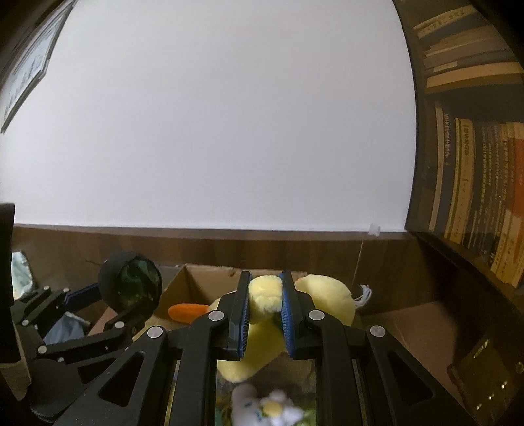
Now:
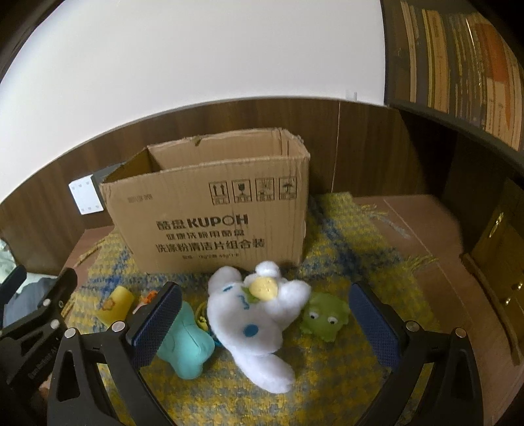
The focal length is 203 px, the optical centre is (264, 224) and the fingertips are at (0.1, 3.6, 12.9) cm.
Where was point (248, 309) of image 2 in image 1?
[261, 421]
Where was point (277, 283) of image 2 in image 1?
[282, 406]
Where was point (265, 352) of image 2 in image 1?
out of view
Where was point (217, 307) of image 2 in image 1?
[240, 420]
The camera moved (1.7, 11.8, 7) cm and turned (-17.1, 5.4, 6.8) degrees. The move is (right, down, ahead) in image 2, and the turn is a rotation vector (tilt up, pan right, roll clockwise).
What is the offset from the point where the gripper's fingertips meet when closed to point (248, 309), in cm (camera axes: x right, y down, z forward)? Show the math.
In image 1: (261, 421)
Lens distortion: too large to triangulate
Depth ~ 15.6 cm
Right of the camera ~ -1.3 cm
Down from the camera ~ 7.0 cm
From the fingertips = (right, down, depth) - fingertips = (-1.3, 7.0, 15.6) - (0.1, 3.6, 12.9) = (-1.4, 3.4, 2.7) cm
Would closing now pinch that exact spot? no
